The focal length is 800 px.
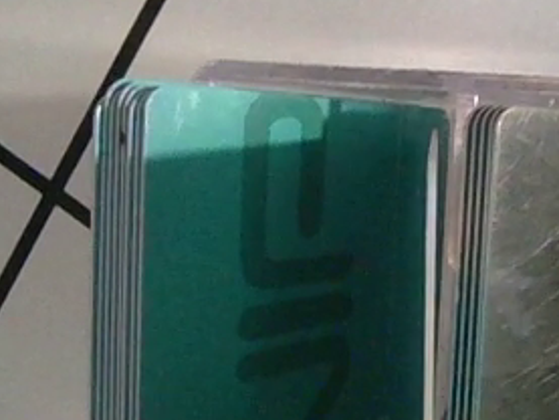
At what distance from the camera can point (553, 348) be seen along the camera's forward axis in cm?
9.6

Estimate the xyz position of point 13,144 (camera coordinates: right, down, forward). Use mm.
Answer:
(-59, -15, 190)

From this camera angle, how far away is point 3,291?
0.195 metres

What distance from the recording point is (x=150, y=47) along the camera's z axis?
0.176 meters

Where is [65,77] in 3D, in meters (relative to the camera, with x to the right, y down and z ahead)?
(-0.046, -0.029, 0.184)

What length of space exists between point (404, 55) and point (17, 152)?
91mm

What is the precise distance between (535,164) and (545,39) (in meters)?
0.063

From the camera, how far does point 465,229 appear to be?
92 millimetres

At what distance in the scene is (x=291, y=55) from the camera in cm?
16.4

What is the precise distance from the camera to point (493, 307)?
9.3cm

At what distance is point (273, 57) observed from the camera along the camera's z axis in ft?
0.543

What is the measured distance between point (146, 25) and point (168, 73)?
0.012m

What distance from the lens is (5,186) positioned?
19.2cm

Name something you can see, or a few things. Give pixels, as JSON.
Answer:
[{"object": "thin credit card", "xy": [430, 309]}]
